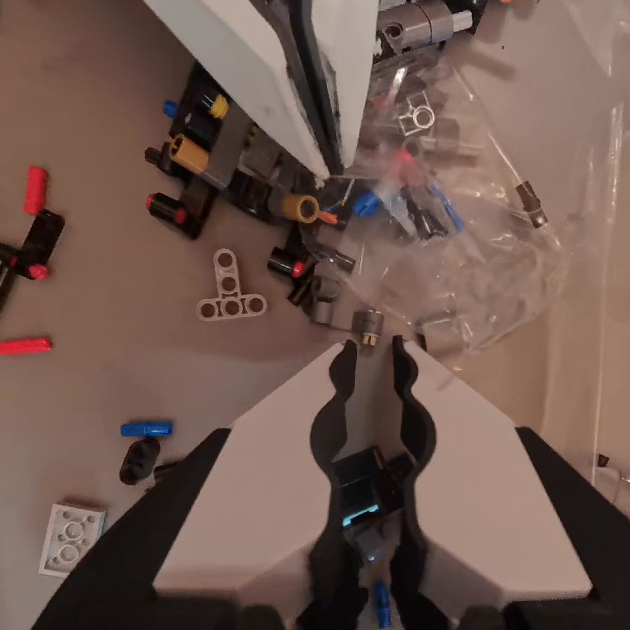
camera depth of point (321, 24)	3.3 inches
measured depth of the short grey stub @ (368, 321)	5.9 inches
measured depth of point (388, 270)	6.3 inches
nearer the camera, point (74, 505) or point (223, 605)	point (223, 605)
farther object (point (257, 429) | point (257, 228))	point (257, 228)
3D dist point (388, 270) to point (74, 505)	5.4 inches
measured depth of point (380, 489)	5.7 inches
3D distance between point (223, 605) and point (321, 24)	3.7 inches
